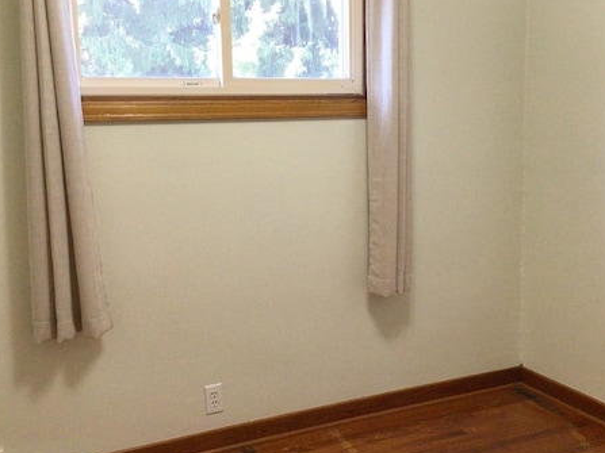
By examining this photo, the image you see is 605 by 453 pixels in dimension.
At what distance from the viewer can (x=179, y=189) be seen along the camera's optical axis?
2.51 m

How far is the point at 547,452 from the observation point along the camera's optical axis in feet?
8.46

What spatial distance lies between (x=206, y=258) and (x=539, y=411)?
1.53 meters

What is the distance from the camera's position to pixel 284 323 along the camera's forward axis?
2750 mm

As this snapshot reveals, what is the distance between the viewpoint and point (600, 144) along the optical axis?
8.87 ft

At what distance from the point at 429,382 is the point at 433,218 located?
0.71 metres

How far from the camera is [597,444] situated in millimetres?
2617

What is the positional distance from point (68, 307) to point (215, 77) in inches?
36.9

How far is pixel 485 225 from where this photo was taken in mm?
3069

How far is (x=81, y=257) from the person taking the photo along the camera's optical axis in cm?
227

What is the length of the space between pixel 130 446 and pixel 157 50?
1.40 metres

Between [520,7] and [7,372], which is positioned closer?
[7,372]

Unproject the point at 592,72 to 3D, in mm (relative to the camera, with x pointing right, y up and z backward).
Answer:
(1123, 599, -2705)

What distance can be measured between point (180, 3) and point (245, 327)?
119 centimetres

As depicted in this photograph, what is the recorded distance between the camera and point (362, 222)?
9.22 ft

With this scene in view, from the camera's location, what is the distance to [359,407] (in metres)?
2.92

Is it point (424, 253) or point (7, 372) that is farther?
point (424, 253)

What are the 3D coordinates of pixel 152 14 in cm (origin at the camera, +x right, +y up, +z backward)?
(-51, 72, -245)

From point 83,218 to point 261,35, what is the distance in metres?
0.93

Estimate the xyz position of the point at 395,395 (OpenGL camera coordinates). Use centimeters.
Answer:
(39, -71, -299)

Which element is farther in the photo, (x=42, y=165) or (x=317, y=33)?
(x=317, y=33)
